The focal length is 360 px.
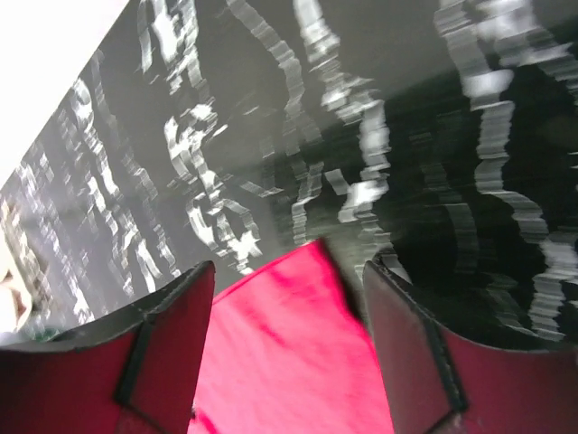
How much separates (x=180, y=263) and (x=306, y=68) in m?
0.165

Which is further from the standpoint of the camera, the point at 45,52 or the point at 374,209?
the point at 45,52

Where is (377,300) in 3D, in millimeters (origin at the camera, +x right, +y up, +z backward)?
(31, -29, -127)

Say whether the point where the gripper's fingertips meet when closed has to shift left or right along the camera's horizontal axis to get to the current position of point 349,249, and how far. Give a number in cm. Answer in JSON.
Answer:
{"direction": "right", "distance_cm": 2.7}

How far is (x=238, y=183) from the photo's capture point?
7.35 inches

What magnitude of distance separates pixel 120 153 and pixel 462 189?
23.2 centimetres

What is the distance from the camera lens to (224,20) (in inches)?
6.31

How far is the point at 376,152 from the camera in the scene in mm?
134

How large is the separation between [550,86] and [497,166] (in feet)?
0.083

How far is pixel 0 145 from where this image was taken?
0.354 m

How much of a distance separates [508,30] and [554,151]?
37mm

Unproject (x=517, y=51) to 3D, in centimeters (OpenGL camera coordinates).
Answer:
(6.3, 4.8, -9.8)

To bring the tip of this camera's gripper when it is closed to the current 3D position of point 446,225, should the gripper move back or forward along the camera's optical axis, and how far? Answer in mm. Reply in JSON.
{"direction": "back", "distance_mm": 24}

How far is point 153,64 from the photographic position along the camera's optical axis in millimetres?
202

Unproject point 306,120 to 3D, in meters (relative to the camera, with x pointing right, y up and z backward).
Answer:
(0.006, 0.042, -0.149)

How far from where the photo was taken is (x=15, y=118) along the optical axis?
0.997 ft

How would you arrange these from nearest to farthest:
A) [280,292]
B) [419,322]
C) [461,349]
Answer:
1. [461,349]
2. [419,322]
3. [280,292]

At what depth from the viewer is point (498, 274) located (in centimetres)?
11.9

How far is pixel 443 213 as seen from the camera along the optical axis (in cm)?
12.5

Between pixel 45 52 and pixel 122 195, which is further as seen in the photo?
pixel 122 195

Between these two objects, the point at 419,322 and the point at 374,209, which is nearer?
the point at 419,322

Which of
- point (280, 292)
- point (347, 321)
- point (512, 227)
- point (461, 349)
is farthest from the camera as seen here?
point (280, 292)

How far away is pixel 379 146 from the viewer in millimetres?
132

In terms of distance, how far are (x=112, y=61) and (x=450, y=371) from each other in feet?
0.836

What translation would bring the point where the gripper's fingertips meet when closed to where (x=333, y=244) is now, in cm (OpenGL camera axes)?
(2.0, 0.9, -1.0)

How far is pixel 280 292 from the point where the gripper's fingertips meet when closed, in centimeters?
4.3

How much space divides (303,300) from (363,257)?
4.5 centimetres
